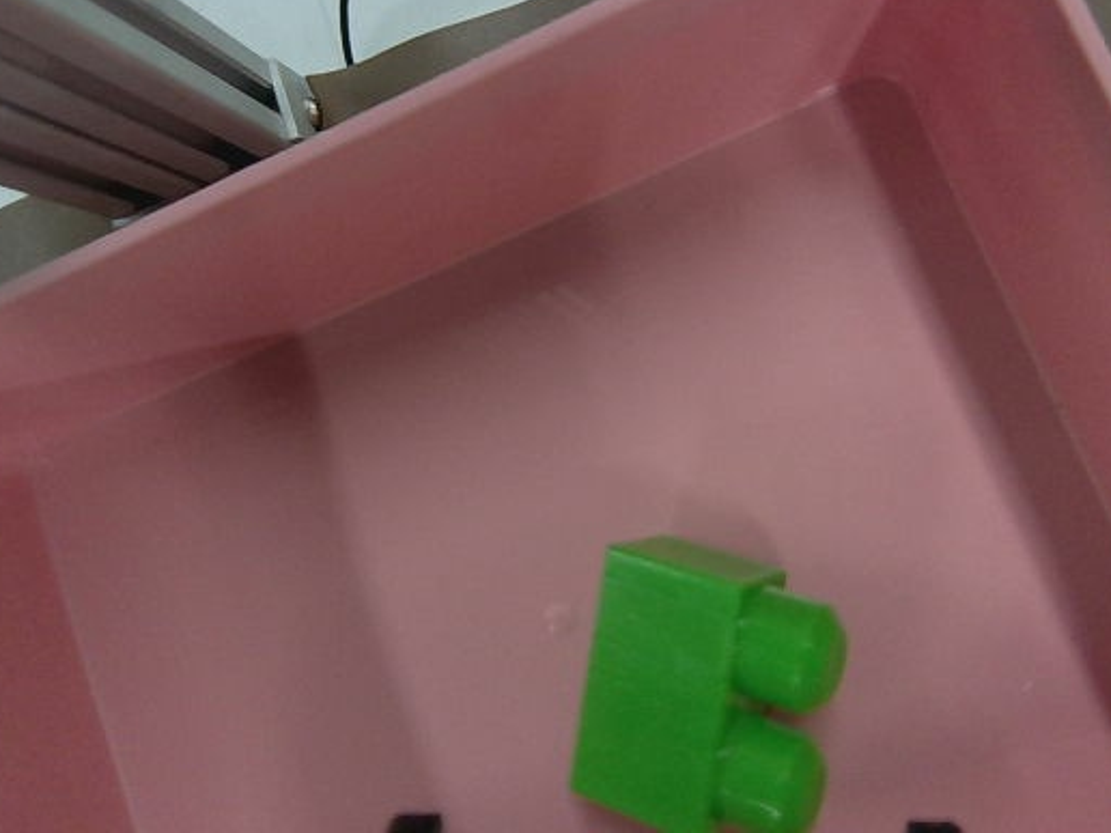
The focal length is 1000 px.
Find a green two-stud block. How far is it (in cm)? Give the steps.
Position in the image: (705, 644)
Endpoints: (589, 672), (810, 708)
Size in the image = sqrt((810 - 589)^2 + (708 - 672)^2) = 224 px
True size: about 5.5 cm
Depth = focal length * true size / size in the image = 1000 * 5.5 / 224 = 24.6 cm
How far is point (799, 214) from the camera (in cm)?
28.6
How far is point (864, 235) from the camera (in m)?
0.282
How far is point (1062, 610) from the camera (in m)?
0.264
